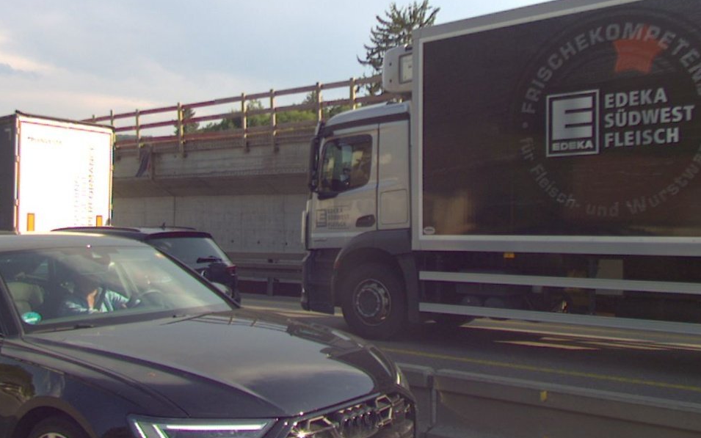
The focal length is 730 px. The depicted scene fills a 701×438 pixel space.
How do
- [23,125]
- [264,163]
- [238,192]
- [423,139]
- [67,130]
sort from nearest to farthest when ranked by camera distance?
[423,139], [23,125], [67,130], [264,163], [238,192]

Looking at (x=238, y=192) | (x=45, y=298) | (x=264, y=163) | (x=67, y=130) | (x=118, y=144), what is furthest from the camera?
(x=238, y=192)

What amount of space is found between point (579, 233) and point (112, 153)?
12.1 metres

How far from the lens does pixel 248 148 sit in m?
21.0

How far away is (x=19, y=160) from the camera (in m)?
15.3

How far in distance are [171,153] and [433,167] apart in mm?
15502

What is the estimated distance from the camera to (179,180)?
22.8m

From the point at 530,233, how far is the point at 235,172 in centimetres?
1422

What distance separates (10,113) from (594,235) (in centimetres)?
1240

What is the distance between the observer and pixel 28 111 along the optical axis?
15358 mm

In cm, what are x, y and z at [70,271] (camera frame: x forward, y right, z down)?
(545, -217, 39)

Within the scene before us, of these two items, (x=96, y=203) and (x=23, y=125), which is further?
(x=96, y=203)

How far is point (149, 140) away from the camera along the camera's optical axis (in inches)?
921

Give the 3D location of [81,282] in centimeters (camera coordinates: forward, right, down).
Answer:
(543, -207, 47)

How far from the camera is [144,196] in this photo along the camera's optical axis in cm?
2511

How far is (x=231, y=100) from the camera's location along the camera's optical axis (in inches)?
834

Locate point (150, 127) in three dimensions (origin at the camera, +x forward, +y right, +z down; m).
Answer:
(23.41, -6.59, -2.92)

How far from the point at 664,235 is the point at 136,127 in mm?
19246

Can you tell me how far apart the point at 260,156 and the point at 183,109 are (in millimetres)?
3535

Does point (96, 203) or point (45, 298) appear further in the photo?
point (96, 203)

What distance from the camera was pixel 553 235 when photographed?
26.6 feet

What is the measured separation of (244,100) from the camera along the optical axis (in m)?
20.9
